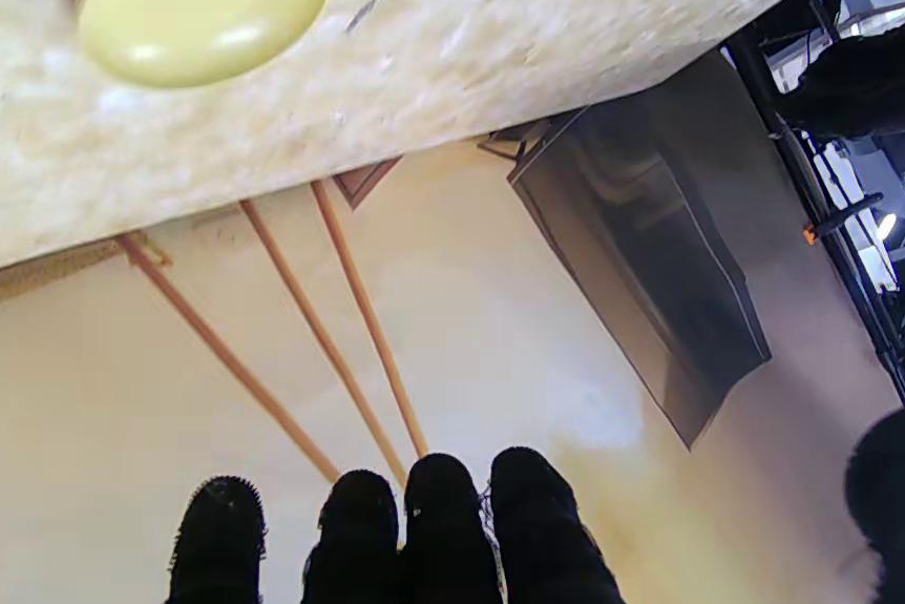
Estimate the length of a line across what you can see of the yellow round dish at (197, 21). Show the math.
Actual size ≈ 9.1 cm
Opposite edges: (78, 34), (302, 34)
Size in the image = 302 − 78 = 224 px
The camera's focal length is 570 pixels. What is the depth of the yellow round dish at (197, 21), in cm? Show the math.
Distance from the camera = focal length × actual size ÷ size in the image = 570 × 9.1 ÷ 224 = 23.2 cm
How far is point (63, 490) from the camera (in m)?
0.374
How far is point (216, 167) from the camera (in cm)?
40.8
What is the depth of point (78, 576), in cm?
35.9
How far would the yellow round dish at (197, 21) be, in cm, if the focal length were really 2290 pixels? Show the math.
Distance from the camera = focal length × actual size ÷ size in the image = 2290 × 9.1 ÷ 224 = 93.0 cm
